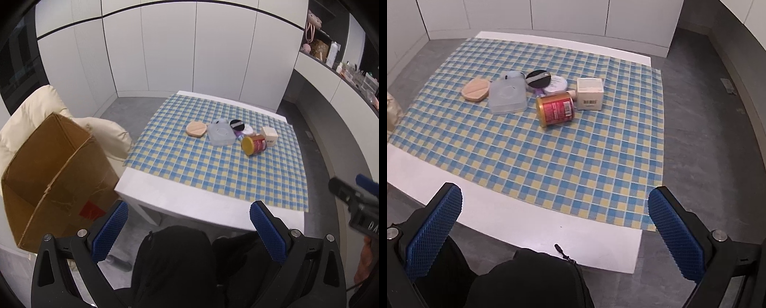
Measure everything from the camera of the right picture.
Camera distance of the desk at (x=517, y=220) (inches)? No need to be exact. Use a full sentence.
Relative to the camera, the desk at (x=517, y=220) sits at a depth of 13 in.
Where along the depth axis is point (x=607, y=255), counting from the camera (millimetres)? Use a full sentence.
The distance from the camera to point (x=607, y=255) is 319 mm.
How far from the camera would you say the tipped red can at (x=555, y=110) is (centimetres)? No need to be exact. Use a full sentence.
The camera is separated from the tipped red can at (x=555, y=110) by 39 cm.
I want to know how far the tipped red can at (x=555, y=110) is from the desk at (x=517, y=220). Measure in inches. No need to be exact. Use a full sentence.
The desk at (x=517, y=220) lies at a distance from the tipped red can at (x=555, y=110) of about 8 in.
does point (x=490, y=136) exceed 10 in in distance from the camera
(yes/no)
Yes.
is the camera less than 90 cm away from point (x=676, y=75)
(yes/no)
No.
